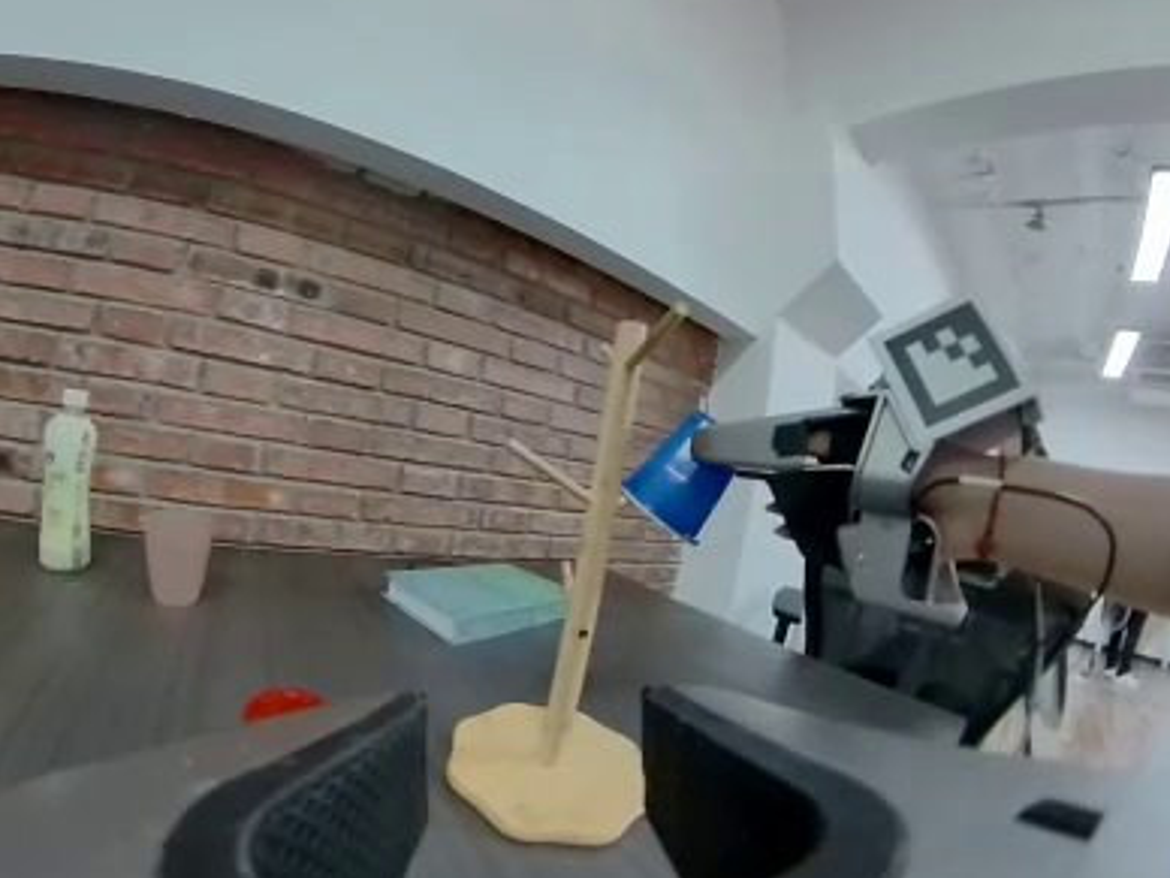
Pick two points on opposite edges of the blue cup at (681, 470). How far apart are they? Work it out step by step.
Real size: about 5.6 cm
Edge pixels: (657, 446), (717, 506)
Apparent size = sqrt((717 - 657)^2 + (506 - 446)^2) = 85 px
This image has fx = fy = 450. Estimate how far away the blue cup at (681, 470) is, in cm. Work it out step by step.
Distance from the camera = focal length * real size / apparent size = 450 * 5.6 / 85 = 29.6 cm
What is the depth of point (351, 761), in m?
0.08
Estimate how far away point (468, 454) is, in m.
0.89
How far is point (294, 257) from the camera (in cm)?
67.8
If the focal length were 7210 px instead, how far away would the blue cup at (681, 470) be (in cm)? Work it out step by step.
Distance from the camera = focal length * real size / apparent size = 7210 * 5.6 / 85 = 475.0 cm
